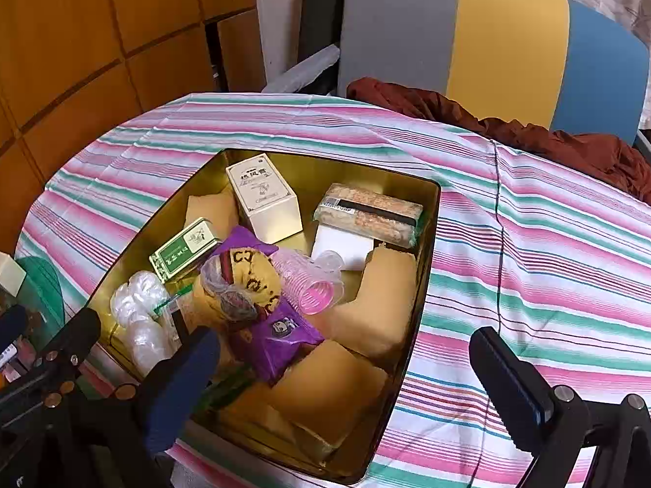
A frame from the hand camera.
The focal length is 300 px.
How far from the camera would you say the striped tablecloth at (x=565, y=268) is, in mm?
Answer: Somewhere near 282mm.
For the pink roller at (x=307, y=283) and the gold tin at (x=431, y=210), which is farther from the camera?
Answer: Probably the gold tin.
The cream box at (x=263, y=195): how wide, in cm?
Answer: 5.4cm or so.
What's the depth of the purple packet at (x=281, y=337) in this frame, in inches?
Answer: Its depth is about 8.1in.
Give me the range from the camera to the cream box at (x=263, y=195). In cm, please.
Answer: 29.5cm, roughly.
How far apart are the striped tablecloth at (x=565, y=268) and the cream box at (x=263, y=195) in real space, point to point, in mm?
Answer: My estimate is 350mm.
